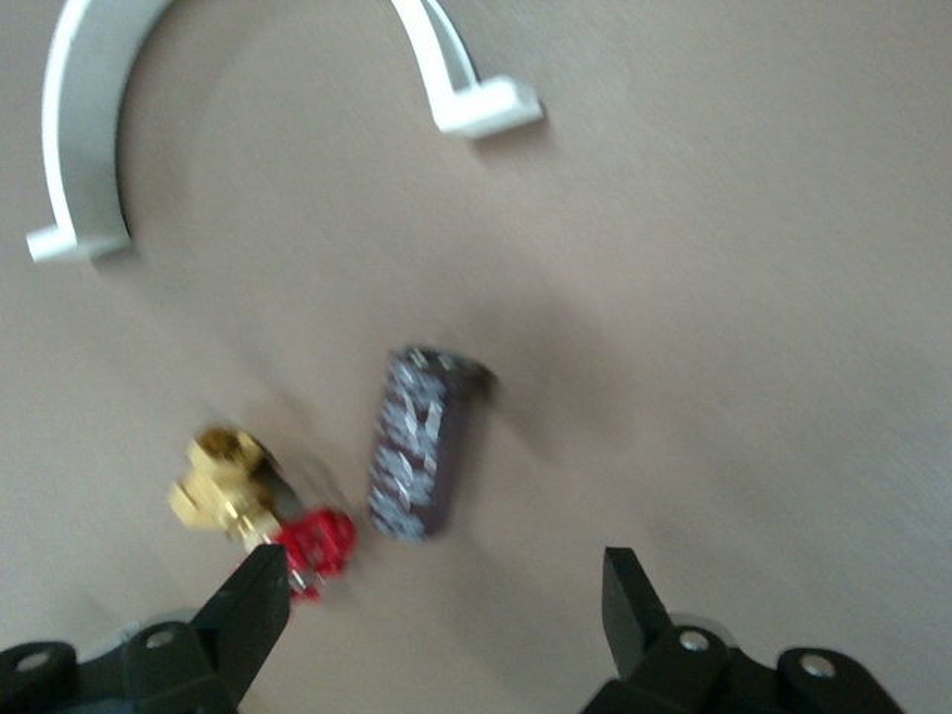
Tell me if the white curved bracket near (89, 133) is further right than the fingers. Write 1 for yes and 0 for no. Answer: 0
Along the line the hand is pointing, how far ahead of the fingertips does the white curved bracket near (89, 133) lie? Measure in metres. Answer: 0.065 metres
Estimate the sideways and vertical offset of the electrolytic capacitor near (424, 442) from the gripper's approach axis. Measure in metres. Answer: 0.008 metres to the left, 0.035 metres up
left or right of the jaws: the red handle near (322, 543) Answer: left
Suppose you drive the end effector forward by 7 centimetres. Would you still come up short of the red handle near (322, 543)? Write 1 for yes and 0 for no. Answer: 0
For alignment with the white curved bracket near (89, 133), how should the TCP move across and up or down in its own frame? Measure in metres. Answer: 0.138 metres to the left, 0.144 metres up
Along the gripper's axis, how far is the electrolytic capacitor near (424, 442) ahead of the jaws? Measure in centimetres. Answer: 2.4 centimetres
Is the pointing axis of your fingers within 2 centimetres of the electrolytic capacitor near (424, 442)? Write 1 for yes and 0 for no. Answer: 0
